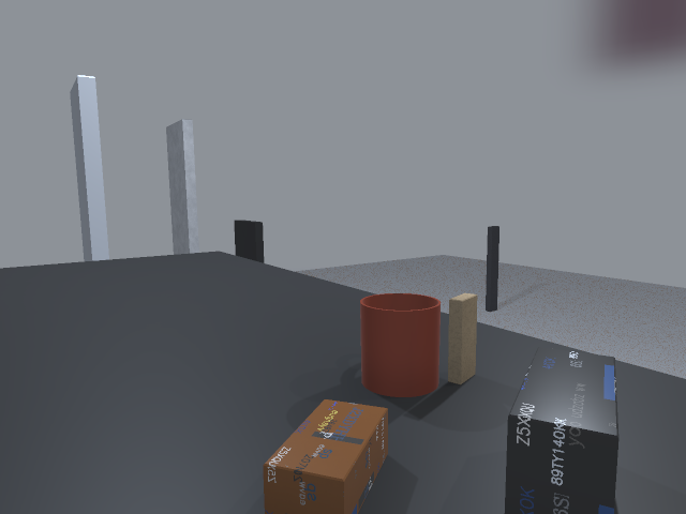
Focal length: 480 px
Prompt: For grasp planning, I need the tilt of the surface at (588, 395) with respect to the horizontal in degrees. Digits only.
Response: 0

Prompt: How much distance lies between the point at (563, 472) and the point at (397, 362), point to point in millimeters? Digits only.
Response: 199

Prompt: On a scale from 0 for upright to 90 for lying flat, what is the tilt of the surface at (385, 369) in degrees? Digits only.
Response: 1

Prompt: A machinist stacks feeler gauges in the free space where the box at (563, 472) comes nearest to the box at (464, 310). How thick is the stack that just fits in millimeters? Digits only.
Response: 108

